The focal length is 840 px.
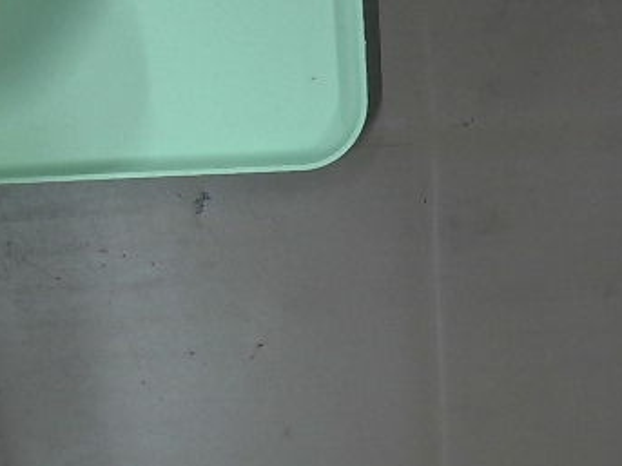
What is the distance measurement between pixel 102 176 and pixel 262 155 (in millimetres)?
79

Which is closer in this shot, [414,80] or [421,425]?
[414,80]

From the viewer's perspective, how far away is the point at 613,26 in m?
0.415

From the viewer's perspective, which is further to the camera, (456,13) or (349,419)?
(349,419)

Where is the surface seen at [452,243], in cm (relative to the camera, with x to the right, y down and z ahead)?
(7.4, 0.6, 43.8)

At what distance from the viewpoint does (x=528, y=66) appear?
16.59 inches

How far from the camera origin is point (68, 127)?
1.452 feet

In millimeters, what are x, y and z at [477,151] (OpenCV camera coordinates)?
(86, -42, 430)

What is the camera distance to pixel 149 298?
0.455 meters

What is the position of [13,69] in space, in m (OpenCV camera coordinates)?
(-0.145, -0.080, 0.440)

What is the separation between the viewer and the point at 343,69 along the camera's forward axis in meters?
0.428

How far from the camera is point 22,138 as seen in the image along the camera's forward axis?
0.445m

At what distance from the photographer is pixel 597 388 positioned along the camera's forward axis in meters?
0.446

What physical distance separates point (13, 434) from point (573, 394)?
0.308m

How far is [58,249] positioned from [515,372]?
0.250 meters

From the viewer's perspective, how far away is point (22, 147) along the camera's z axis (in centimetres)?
44.6

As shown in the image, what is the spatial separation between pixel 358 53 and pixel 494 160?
0.087m

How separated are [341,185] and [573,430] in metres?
0.187

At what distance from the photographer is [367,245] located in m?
0.442

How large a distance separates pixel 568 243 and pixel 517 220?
0.099 ft
